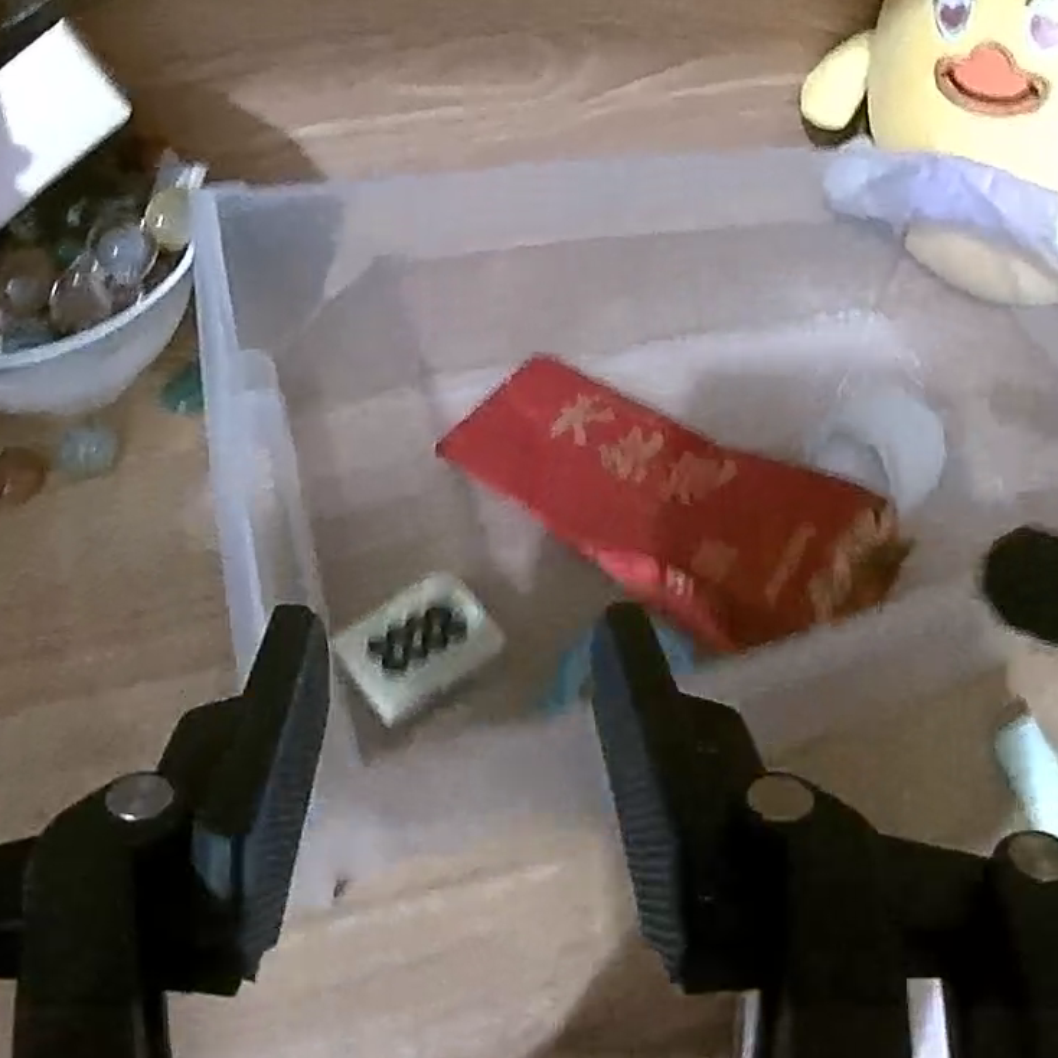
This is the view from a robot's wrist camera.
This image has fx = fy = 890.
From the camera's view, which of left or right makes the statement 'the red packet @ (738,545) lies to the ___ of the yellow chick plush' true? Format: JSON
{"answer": "left"}

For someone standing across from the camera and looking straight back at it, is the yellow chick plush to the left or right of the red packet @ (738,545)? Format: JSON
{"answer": "left"}

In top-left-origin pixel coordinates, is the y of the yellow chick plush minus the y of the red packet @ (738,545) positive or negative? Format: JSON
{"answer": "negative"}

